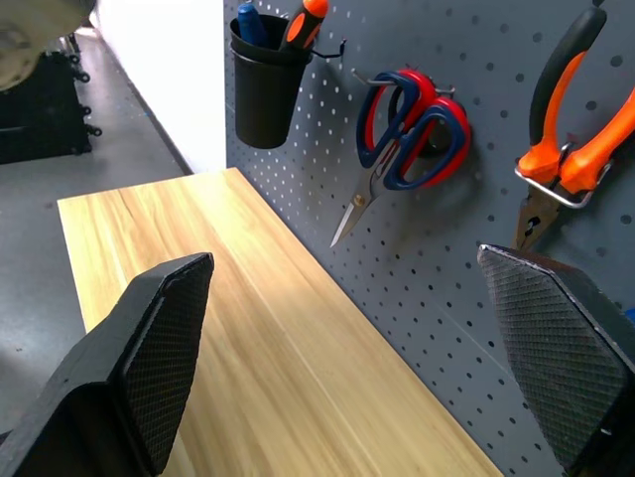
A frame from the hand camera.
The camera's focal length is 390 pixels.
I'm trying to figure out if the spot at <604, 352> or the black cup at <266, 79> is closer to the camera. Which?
The spot at <604, 352>
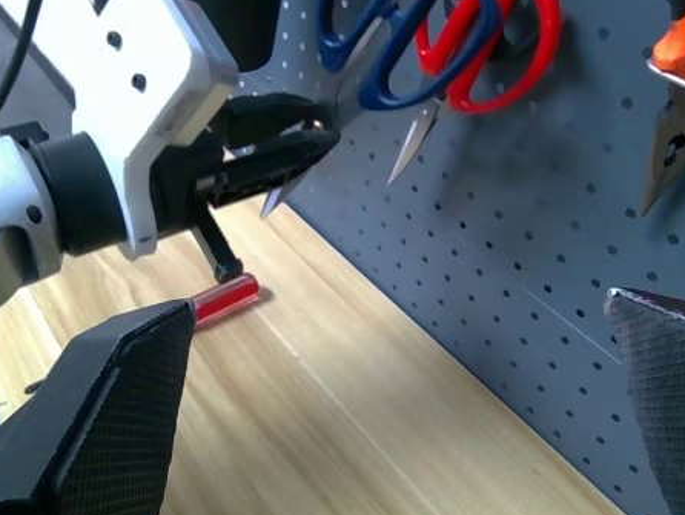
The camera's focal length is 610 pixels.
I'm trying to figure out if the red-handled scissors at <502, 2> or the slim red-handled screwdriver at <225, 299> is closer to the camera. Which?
The red-handled scissors
